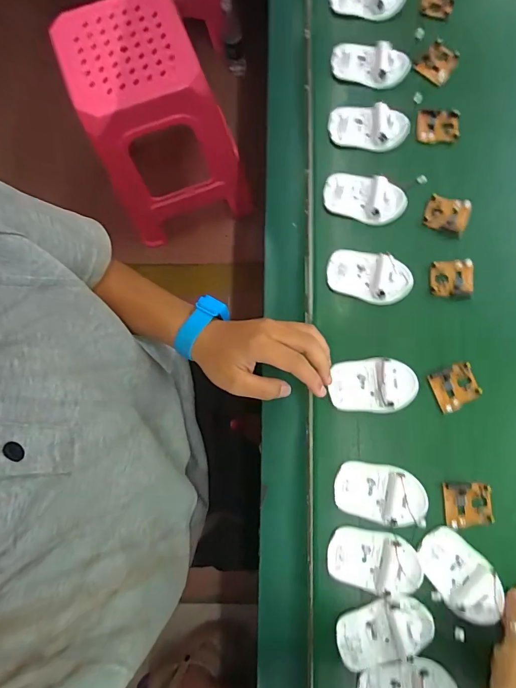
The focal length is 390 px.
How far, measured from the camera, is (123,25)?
3.146 ft

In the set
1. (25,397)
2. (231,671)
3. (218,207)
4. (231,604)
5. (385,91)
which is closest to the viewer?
(25,397)

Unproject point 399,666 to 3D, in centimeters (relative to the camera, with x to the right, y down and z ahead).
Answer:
(14.8, 33.4, 37.3)

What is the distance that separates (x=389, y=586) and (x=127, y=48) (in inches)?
45.91

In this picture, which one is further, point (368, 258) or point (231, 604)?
point (231, 604)

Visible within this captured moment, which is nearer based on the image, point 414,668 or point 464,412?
point 414,668

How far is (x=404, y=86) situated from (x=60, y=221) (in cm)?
45.9

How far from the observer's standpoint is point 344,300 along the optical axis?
0.689 m

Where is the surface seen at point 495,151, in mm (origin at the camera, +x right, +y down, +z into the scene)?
(304, -242, 471)

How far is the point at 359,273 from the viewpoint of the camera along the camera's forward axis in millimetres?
463

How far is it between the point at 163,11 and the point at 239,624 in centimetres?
155.9

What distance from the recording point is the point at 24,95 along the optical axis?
59.05 inches

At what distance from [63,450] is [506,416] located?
2.450 feet

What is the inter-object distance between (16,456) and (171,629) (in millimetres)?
1093

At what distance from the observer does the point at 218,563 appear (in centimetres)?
62.5

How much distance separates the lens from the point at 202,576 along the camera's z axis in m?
1.100

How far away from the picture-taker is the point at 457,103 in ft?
1.628

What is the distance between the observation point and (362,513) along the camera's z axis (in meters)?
0.404

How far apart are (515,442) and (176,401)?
63.7cm

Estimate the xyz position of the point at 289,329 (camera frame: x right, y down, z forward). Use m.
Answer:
(0.034, -0.012, 0.371)

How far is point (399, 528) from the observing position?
39.7 cm

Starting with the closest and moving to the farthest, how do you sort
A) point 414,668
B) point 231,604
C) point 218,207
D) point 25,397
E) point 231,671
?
1. point 25,397
2. point 414,668
3. point 231,671
4. point 231,604
5. point 218,207

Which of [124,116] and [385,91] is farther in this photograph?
[124,116]
